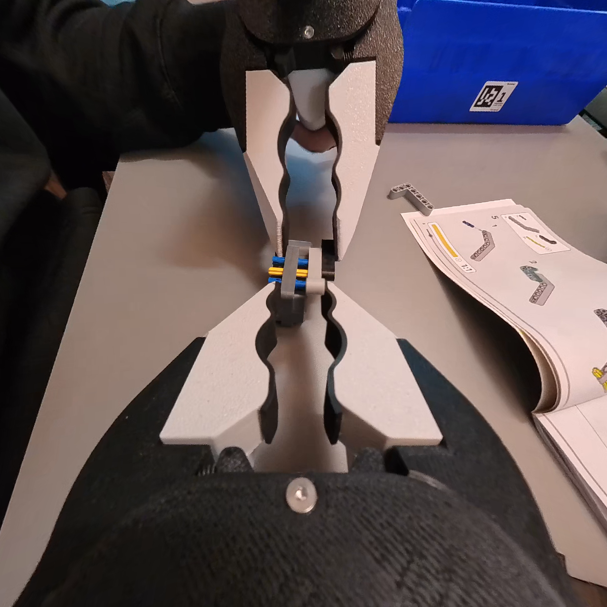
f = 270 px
Input: Where along the depth axis is the blue bin located at (499, 59), counting from the camera (centimetres)? Leave out the unit.
Output: 28.1
Input: What is the depth value of the open instruction booklet located at (499, 283) (centimetres)? Leave out the unit.
Output: 19.9
Input: Which of these two is further from the camera: the dark sleeve located at (86, 76), the light grey beam located at (315, 266)?
Output: dark sleeve
Input: Looking at this photo, what's the depth of the spot at (116, 141) (centimetres)? Leave out the unit.
Output: 24.3
Input: Which has the larger depth value, the dark grey beam located at (289, 276) or the grey L-shaped beam located at (411, 195)?
Output: grey L-shaped beam
Input: Are the camera and the spot at (361, 175) separated by more than 24 cm?
Output: no
